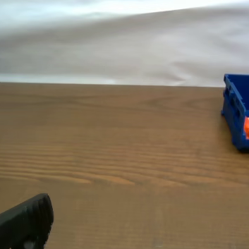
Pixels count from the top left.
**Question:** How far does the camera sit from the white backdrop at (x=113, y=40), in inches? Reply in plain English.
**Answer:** The white backdrop at (x=113, y=40) is at a depth of 22.2 inches.

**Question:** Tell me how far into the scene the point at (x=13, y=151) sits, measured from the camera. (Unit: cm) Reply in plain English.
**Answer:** The distance between the lens and the point at (x=13, y=151) is 40.3 centimeters.

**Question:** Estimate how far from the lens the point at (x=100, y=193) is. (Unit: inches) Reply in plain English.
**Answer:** Along the camera's viewing axis, the point at (x=100, y=193) is 12.2 inches out.

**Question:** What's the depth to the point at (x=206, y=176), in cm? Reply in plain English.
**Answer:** Along the camera's viewing axis, the point at (x=206, y=176) is 31.9 centimeters out.

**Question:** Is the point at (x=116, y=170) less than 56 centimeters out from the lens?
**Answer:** yep

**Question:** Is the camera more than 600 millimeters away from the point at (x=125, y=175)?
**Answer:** nope

